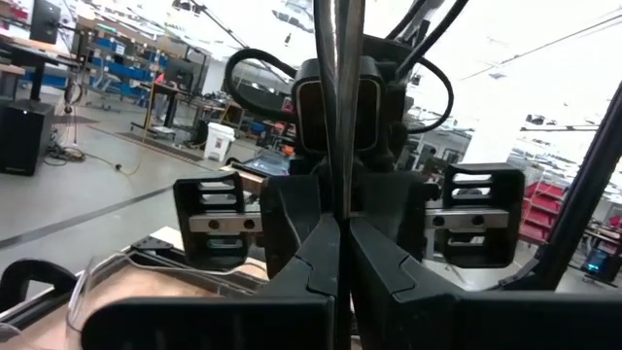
Estimate the camera's range to the point at (167, 211). Use m. Leave out the unit. 2.98
Estimate the camera's range to the point at (209, 244). Use m. Leave out the unit. 0.20
Estimate the camera's range to the point at (540, 158). Use m. Leave out the unit. 4.76
Estimate the camera's range to the point at (237, 248). Use m. Leave out the unit. 0.20
Estimate the camera's range to the point at (108, 39). Use m. Leave out the unit. 5.12
